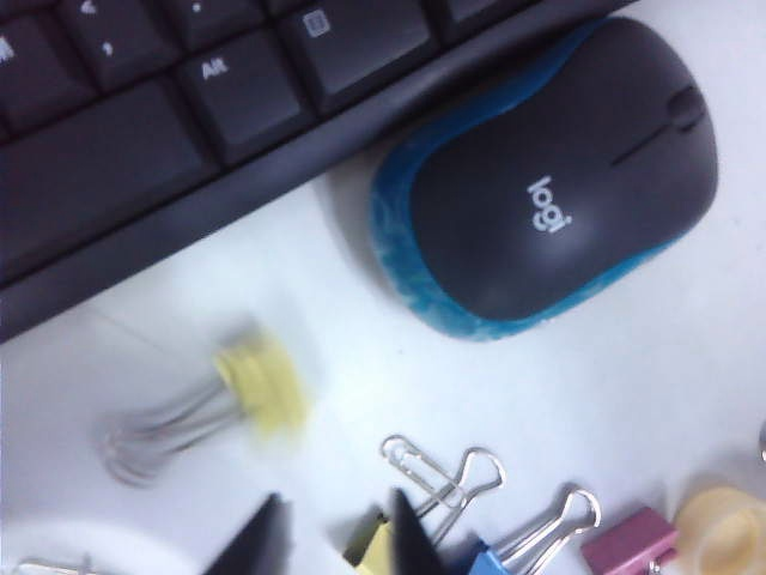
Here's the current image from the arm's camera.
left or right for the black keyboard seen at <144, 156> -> Left.
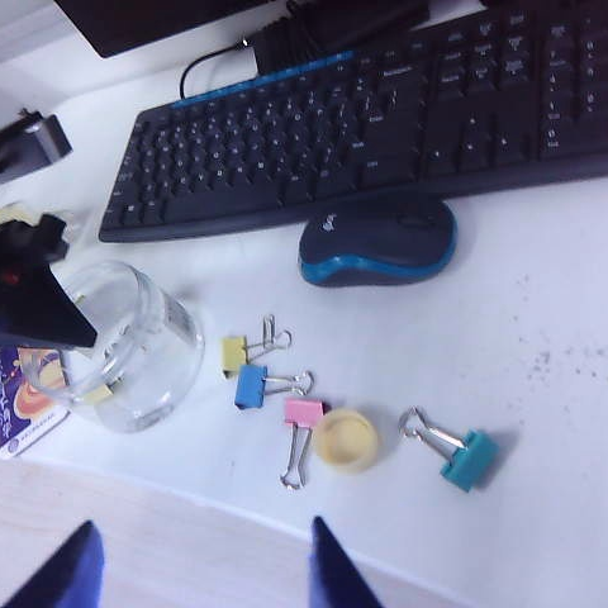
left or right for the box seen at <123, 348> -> Left.
